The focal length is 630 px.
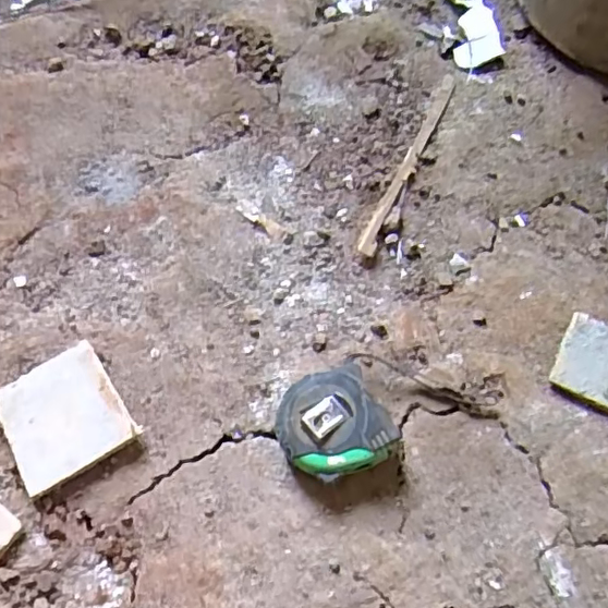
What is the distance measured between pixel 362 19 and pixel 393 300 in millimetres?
278

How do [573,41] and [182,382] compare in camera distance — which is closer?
[182,382]

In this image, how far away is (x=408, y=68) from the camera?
571mm

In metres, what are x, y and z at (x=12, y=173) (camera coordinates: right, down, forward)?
(-0.237, -0.106, 0.510)

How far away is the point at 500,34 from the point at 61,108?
1.319 feet

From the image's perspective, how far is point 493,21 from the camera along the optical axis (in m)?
0.584

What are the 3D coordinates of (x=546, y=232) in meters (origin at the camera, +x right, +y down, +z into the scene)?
(0.196, -0.058, 0.508)

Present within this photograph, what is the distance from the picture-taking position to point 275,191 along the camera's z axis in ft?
1.738

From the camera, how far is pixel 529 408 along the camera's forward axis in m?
0.438

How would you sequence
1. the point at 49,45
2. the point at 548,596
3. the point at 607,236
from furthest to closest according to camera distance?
the point at 49,45, the point at 607,236, the point at 548,596

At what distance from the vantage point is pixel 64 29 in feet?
1.859

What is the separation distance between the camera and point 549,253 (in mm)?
498

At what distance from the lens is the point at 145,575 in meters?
0.396

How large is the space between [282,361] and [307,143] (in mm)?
200

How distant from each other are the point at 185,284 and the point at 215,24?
26.1cm

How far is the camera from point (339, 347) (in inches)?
18.40

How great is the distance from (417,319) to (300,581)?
7.93 inches

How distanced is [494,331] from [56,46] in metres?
0.450

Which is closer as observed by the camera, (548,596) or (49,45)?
(548,596)

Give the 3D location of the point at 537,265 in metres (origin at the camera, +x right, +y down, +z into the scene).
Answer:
(0.184, -0.030, 0.492)

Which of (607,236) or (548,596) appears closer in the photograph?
(548,596)

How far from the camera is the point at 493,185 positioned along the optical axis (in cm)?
52.2

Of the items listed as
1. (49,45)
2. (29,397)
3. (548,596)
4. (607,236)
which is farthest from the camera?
(49,45)
